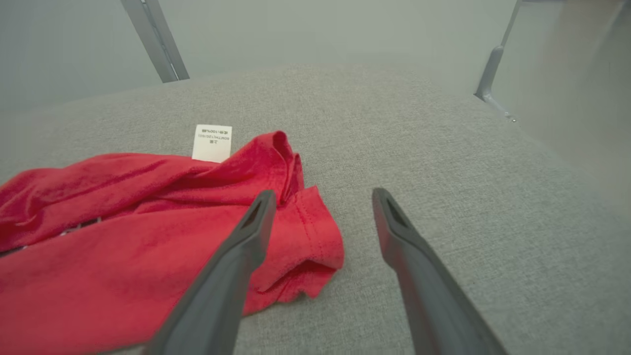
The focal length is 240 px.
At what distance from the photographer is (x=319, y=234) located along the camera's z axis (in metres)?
0.134

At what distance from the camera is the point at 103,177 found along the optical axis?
0.540 feet

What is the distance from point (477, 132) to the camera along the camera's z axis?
0.236m

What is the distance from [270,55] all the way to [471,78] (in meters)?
0.689

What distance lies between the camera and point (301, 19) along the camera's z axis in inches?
24.62

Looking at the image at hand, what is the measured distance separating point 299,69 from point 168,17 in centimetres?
44.2

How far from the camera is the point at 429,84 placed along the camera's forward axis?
32.0 centimetres

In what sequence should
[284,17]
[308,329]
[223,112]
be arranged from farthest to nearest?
[284,17], [223,112], [308,329]

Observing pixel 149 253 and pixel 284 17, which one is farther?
pixel 284 17

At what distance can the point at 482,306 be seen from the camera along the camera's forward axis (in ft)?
0.431

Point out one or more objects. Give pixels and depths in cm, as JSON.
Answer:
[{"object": "red cloth", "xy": [123, 246], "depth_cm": 14.1}]

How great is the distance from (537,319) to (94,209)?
278 millimetres

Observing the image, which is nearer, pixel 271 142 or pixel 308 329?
pixel 308 329

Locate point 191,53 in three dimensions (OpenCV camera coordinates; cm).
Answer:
(-32.6, -32.4, 63.2)

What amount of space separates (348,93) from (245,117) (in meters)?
0.126

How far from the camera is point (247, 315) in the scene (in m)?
0.132

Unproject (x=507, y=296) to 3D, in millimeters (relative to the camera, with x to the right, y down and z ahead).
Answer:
(109, 69, 134)

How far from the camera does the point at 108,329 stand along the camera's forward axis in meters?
0.120
